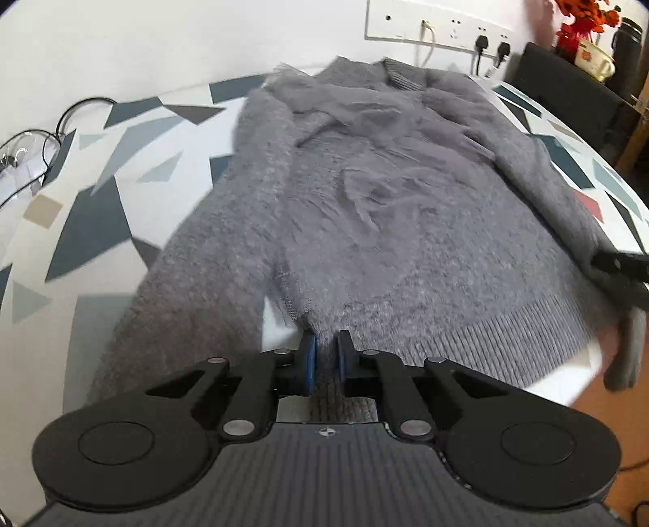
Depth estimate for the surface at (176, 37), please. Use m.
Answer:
roughly 0.343 m
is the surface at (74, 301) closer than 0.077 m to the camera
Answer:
no
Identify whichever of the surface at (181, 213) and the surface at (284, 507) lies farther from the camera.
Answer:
the surface at (181, 213)
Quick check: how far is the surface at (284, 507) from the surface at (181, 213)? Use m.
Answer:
roughly 0.242 m
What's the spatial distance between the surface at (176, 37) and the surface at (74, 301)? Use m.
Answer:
roughly 0.440 m
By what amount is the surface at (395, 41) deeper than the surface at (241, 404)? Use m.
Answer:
roughly 0.391 m
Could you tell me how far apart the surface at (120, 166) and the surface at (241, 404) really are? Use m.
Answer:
roughly 0.346 m
